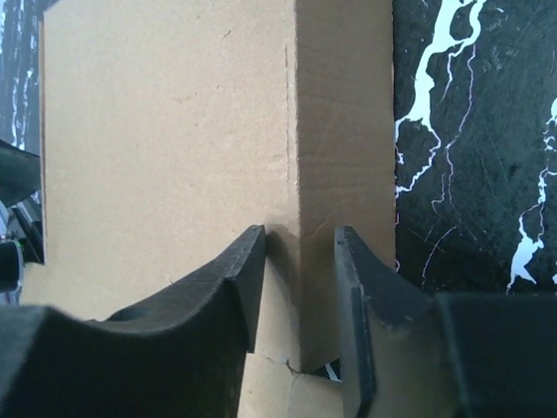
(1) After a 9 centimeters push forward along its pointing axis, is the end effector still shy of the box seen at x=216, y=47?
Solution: No.
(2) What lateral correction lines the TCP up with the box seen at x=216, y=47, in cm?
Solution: 3.3 centimeters to the left.
